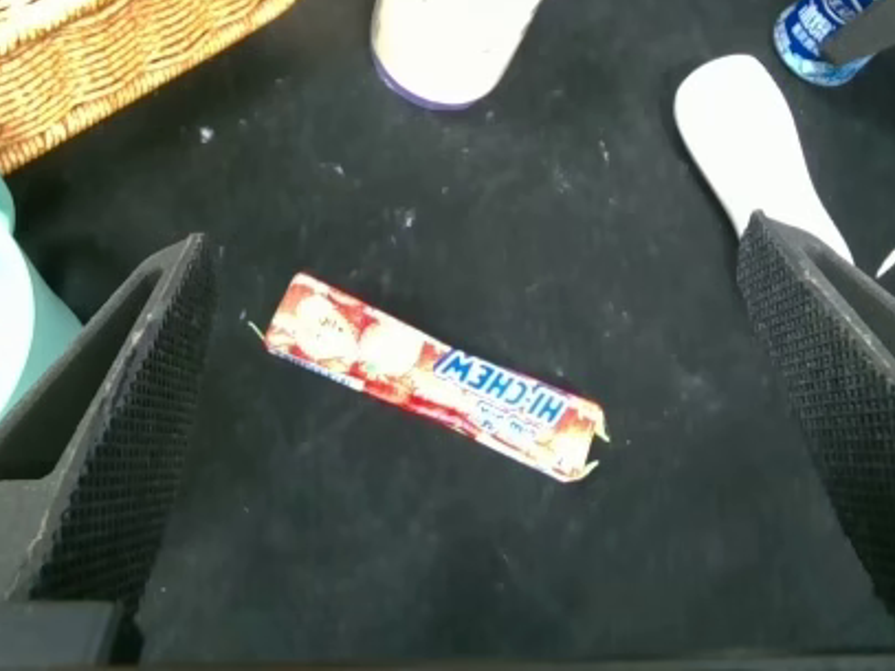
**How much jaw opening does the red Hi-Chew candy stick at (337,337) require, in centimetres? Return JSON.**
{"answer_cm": 2.7}

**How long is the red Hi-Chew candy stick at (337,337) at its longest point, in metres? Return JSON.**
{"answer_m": 0.124}

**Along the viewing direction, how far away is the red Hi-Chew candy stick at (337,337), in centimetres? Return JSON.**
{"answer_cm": 25.8}

